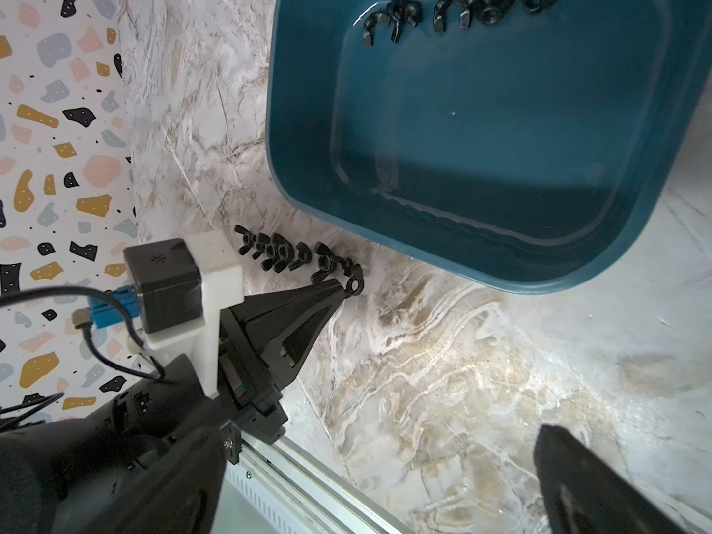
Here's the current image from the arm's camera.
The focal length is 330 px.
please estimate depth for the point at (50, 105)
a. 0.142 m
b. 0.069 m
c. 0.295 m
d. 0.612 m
d.
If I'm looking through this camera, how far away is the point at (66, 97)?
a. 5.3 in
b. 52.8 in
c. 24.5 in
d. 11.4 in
c.
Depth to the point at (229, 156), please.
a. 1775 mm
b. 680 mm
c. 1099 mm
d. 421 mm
d.
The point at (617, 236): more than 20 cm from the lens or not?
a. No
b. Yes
a.
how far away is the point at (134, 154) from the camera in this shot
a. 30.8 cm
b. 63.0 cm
b.
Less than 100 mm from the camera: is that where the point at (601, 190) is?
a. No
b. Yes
a.
